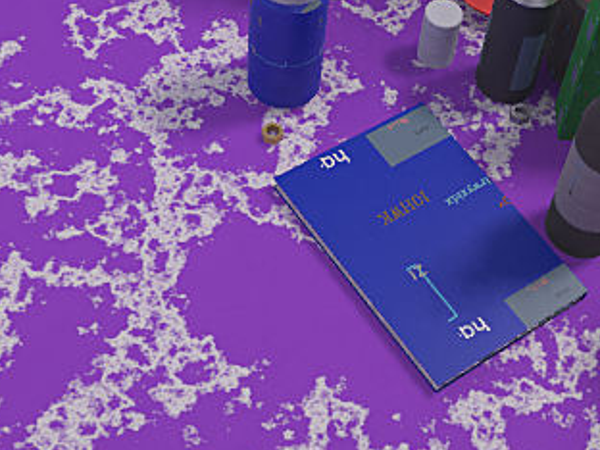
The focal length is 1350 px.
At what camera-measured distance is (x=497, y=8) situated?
1.080m

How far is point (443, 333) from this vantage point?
40.23 inches

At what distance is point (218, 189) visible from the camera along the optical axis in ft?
3.602

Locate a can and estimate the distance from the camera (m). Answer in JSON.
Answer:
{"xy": [518, 29], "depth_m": 1.076}

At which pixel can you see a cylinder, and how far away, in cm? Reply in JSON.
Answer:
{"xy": [439, 33], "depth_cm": 113.8}

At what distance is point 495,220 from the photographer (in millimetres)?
1080
